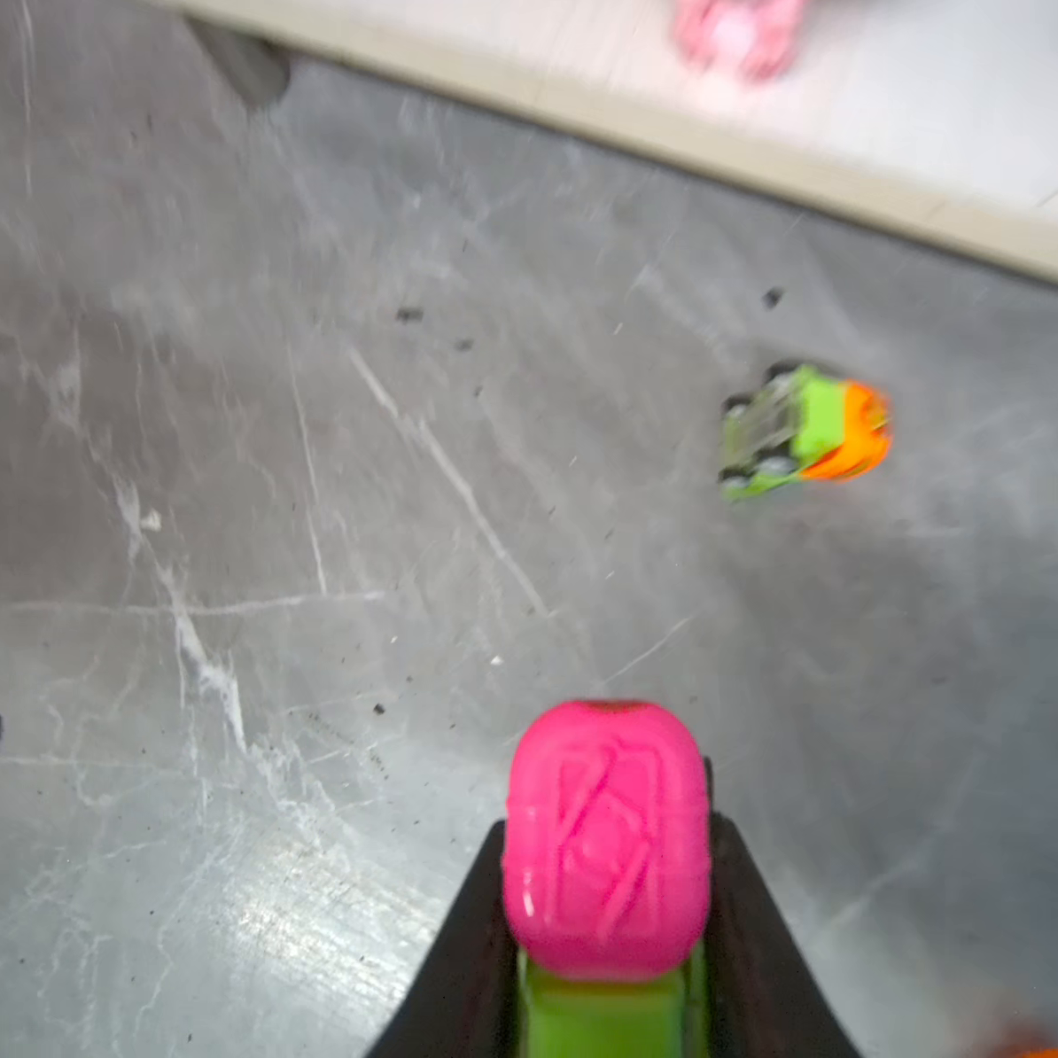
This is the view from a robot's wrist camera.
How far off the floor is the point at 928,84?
6.5 centimetres.
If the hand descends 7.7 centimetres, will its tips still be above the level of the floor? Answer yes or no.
Yes.
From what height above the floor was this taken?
20.5 centimetres.
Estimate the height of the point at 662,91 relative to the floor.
6.5 centimetres.
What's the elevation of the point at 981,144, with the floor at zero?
6.5 centimetres.
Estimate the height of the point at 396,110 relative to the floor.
0.0 centimetres.
